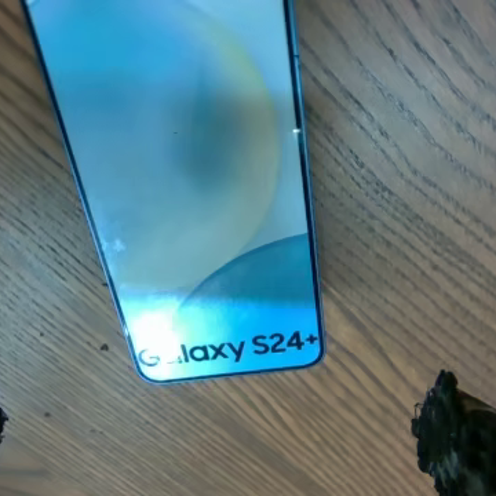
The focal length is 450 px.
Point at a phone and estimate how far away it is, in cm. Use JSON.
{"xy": [171, 70], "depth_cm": 13.0}
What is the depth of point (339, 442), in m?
0.20
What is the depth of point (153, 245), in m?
0.15
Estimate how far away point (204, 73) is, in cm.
13.0
